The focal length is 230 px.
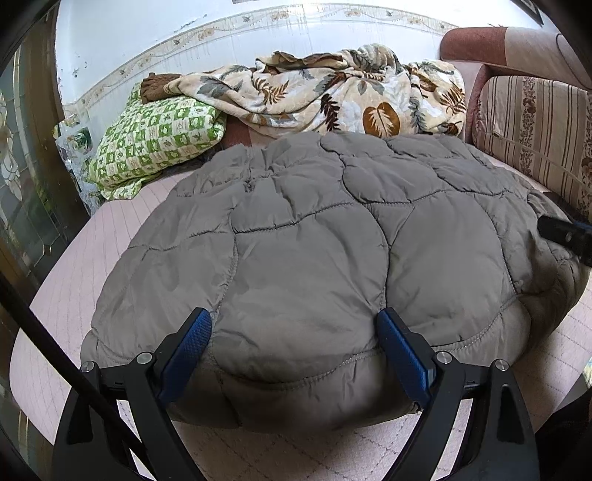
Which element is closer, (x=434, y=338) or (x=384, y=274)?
(x=434, y=338)

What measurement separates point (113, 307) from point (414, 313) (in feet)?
0.633

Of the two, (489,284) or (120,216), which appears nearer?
(489,284)

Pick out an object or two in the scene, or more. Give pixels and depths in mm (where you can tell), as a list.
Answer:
- grey quilted jacket (315, 241): 134 mm
- leaf-patterned blanket (333, 93): 538 mm
- green checked pillow (155, 141): 487 mm
- pale pink bed cover (67, 259)
- striped cushion (537, 130)

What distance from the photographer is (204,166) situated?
0.265 metres

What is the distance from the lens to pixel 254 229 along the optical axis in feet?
0.501

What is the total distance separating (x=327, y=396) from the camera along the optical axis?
8.6 centimetres

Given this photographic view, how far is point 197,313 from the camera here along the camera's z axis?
0.100m

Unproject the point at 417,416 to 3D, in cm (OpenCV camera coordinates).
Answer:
(8.7, 12.1, 11.1)

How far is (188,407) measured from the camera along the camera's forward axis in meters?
0.088

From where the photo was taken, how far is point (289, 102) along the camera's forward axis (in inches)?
21.12

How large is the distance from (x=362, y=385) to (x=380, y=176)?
0.151 m

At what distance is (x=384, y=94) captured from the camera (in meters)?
0.521

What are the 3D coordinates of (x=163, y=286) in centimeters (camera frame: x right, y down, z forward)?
(-8.7, 2.6, 13.2)

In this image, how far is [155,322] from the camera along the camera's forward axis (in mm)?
112

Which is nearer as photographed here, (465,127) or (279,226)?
(279,226)

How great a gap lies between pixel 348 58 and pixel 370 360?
86.4 centimetres

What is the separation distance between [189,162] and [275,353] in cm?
69.2
